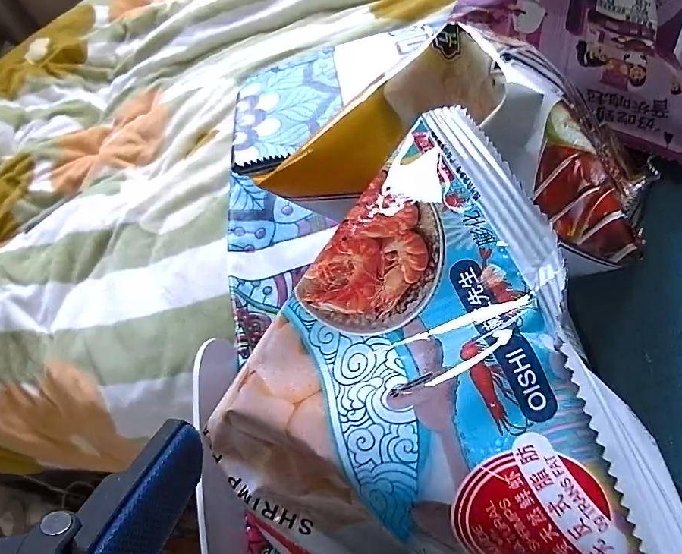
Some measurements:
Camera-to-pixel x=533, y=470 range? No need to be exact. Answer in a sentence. From where the picture was taken, pixel x=533, y=470 is about 61 mm away.
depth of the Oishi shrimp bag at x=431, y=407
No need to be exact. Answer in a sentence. The Oishi shrimp bag at x=431, y=407 sits 72 mm from the camera.
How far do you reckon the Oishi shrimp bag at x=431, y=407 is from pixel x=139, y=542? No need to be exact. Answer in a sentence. In the real scene, the Oishi shrimp bag at x=431, y=407 and pixel x=139, y=542 are separated by 63 mm, point to point.
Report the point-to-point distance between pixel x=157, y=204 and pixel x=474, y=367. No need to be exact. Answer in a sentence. As the crow flies, pixel x=157, y=204 to pixel x=474, y=367 is 557 mm.
